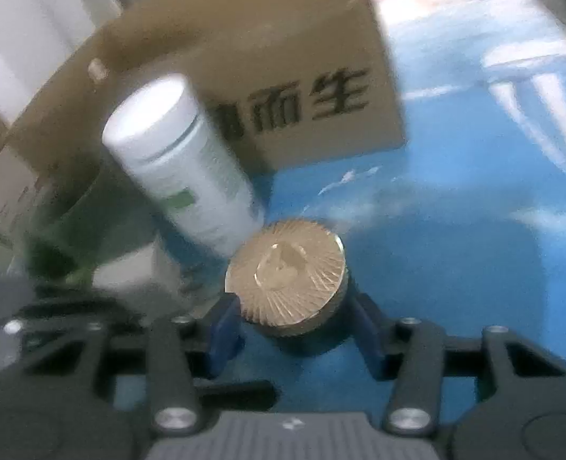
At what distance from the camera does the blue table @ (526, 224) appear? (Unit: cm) Around 20.6cm.
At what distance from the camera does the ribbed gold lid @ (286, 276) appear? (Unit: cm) Around 15.1cm.
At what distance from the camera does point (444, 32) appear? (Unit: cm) Around 35.6cm.
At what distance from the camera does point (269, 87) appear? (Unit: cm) Around 23.5cm.
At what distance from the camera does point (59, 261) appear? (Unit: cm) Around 28.3cm.
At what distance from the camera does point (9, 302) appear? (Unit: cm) Around 15.8cm.
